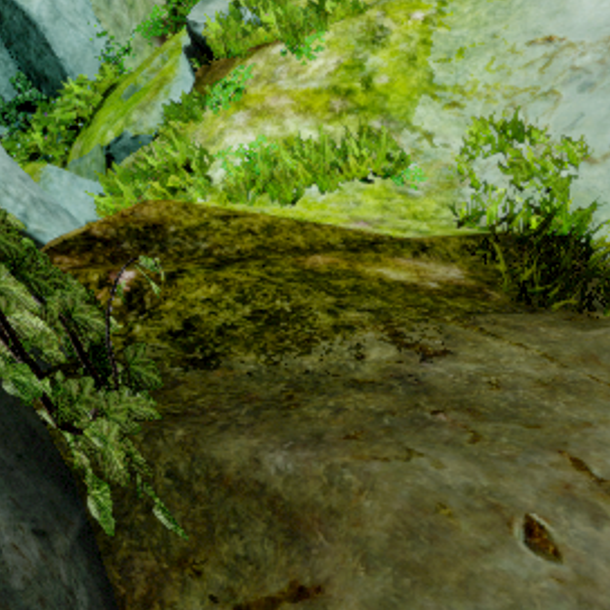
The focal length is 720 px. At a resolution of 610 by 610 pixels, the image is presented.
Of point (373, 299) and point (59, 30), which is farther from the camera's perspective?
point (59, 30)

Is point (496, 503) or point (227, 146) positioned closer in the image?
point (496, 503)

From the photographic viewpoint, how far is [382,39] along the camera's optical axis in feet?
23.9

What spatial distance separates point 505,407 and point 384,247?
1.91m

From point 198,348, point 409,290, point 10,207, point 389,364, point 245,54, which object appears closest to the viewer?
point 198,348

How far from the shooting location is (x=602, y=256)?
15.0 ft

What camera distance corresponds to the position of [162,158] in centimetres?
690

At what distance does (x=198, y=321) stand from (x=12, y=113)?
10730 millimetres

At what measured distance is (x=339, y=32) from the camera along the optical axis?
7.49 meters

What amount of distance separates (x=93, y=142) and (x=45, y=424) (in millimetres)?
7423

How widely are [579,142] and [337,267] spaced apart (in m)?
2.56

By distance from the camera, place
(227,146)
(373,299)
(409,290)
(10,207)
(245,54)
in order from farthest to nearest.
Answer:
1. (245,54)
2. (227,146)
3. (10,207)
4. (409,290)
5. (373,299)

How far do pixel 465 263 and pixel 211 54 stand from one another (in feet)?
17.2

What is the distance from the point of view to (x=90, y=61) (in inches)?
447

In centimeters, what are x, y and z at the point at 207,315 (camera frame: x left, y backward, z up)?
(40, -292, -3)

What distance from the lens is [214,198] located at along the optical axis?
632cm

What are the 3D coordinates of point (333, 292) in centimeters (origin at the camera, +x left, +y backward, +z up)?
(-11, -340, 8)

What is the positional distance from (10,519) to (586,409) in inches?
77.5

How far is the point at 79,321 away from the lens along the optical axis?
2315 millimetres

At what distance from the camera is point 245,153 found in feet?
21.6

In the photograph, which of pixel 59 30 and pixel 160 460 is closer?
pixel 160 460

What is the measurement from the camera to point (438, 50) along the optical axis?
7.05 m

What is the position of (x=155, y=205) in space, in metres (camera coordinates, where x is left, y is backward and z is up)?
(0.93, -4.34, 0.62)
